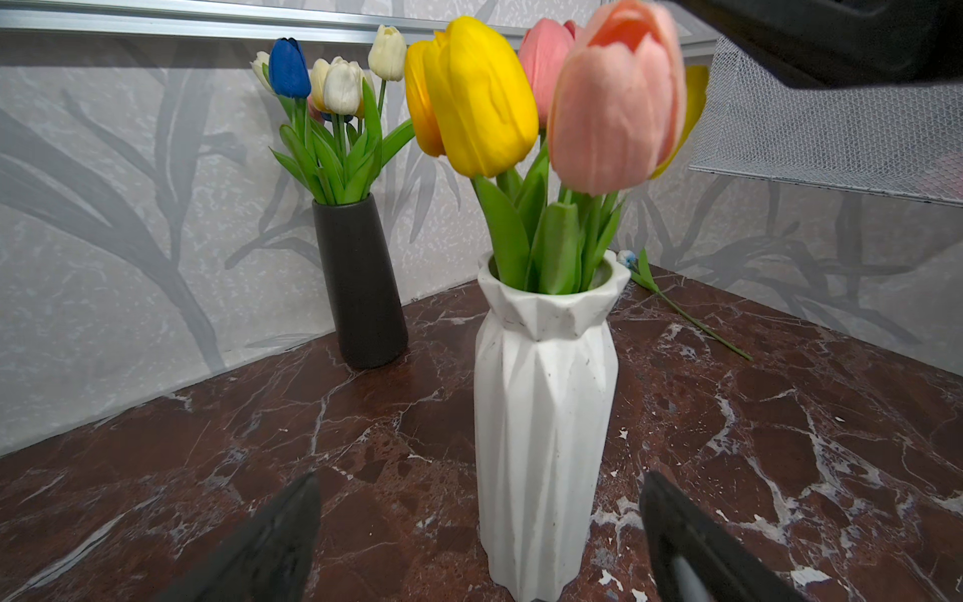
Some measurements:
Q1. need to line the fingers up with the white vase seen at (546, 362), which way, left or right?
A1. Right

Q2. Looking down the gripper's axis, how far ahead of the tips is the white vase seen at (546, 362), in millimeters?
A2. 62 mm

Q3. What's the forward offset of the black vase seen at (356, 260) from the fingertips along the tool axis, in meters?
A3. 0.321 m

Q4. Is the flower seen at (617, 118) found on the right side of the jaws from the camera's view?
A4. Yes

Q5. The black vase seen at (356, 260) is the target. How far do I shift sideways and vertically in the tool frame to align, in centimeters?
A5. Left: 14.3 cm / down: 5.3 cm

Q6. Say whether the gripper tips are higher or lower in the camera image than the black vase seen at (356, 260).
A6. Lower

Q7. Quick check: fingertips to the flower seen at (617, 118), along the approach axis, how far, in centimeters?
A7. 3.4 cm

